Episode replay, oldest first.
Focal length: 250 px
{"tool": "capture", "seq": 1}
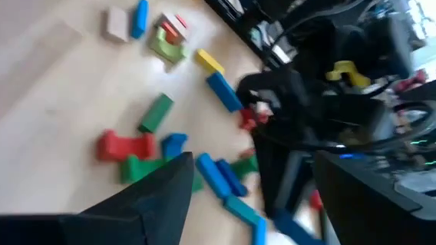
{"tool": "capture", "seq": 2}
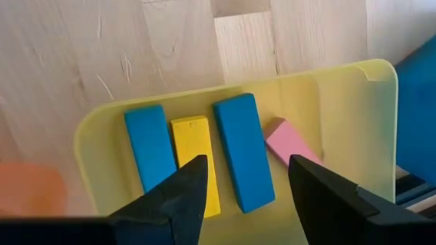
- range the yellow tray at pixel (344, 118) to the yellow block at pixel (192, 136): 0.144 m
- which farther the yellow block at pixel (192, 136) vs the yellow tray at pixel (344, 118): the yellow tray
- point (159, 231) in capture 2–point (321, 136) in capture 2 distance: 0.204 m
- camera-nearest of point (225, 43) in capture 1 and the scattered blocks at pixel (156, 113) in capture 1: the scattered blocks at pixel (156, 113) in capture 1
